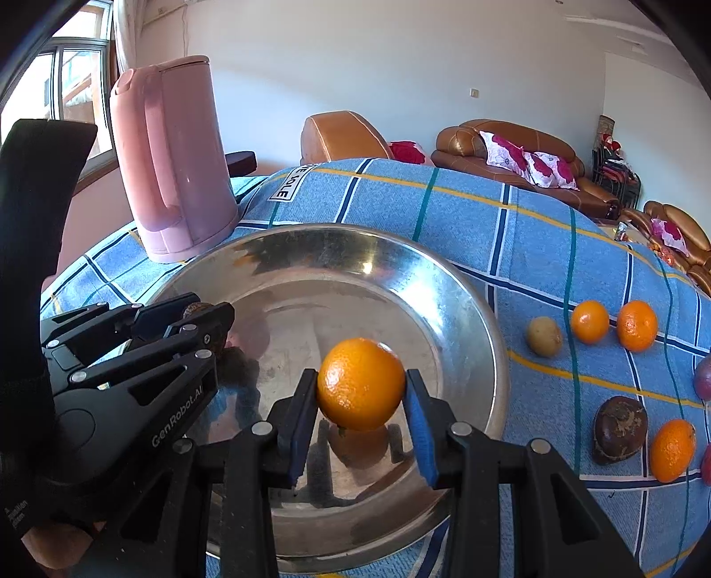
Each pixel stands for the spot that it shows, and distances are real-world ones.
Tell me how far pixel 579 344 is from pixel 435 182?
20.4 cm

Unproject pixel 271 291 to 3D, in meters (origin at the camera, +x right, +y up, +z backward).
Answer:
(-0.070, 0.012, -0.213)

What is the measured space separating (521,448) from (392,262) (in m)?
0.160

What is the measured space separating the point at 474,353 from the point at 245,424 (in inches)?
5.30

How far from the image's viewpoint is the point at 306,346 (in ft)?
0.579

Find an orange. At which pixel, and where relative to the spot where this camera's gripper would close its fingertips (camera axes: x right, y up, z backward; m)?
(361, 384), offset (0.000, 0.007, 0.030)

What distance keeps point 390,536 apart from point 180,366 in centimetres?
9.7

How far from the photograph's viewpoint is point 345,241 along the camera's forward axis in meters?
0.216

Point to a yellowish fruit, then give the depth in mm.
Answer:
(544, 336), 154 mm

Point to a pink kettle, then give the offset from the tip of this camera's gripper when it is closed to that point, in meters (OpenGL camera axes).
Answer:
(171, 155), offset (-0.181, 0.181, -0.057)

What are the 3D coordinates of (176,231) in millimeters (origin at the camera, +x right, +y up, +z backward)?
(-196, 80, -238)

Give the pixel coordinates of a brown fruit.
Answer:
(618,429)

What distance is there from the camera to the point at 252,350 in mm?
173

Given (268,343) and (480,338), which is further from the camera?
(268,343)

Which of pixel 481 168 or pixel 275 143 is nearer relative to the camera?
pixel 481 168

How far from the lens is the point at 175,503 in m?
0.040

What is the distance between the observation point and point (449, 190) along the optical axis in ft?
0.799

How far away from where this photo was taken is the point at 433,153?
216.1 centimetres

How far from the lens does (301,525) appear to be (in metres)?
0.091

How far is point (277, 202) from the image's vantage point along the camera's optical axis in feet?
0.928

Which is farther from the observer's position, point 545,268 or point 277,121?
point 277,121

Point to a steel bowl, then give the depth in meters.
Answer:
(467,306), 0.157 meters
